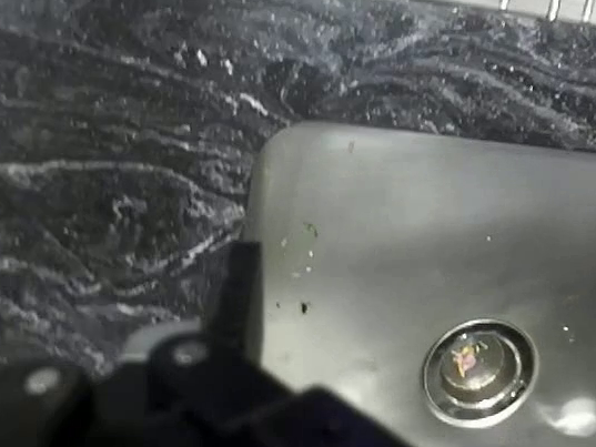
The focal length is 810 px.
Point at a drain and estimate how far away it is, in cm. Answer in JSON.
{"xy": [481, 361], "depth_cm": 80.5}
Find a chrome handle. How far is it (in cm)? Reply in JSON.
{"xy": [555, 0], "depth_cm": 59.1}
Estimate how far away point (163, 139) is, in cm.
51.5
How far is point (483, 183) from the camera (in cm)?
72.0
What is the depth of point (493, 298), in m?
0.77
